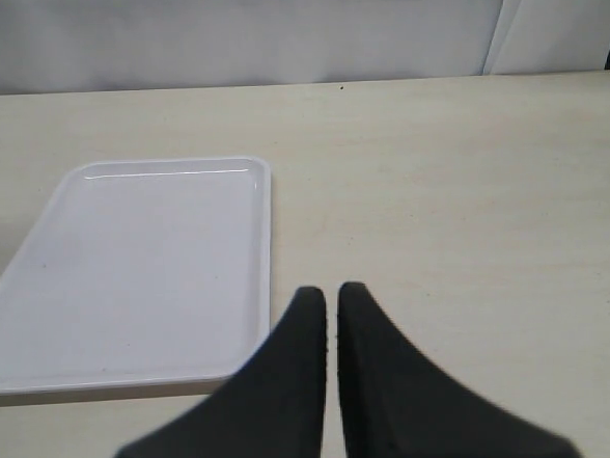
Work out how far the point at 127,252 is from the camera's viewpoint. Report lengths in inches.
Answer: 15.3
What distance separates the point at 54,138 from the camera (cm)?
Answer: 54.1
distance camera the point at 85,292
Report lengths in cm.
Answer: 35.8
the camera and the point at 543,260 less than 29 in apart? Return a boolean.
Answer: true
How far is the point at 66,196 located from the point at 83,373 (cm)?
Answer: 19.6
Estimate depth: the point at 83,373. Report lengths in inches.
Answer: 12.1
